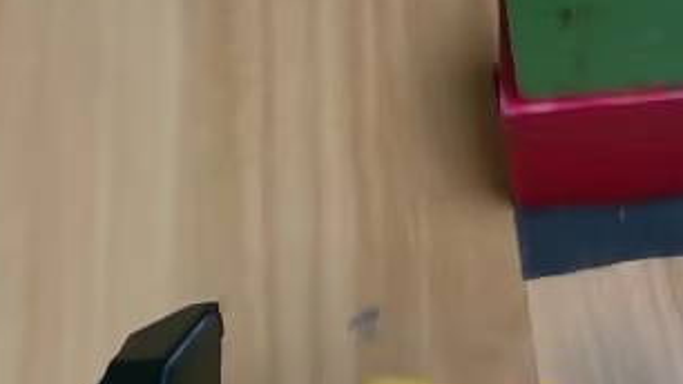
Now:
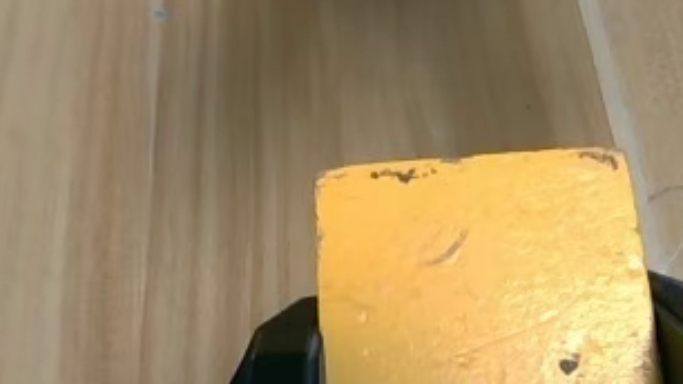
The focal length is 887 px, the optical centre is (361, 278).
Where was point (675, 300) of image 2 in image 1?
on the gripper
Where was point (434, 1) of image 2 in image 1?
out of view
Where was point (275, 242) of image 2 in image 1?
out of view
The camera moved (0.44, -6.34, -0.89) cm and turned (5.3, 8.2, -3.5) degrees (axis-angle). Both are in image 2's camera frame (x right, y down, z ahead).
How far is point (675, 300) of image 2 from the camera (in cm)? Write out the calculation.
Same point in image 1: it moves with the camera, so can't triangulate
Depth ≈ 11.1 cm
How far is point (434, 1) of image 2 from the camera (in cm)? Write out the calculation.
Same point in image 1: out of view, so can't triangulate
Depth ≈ 28.5 cm
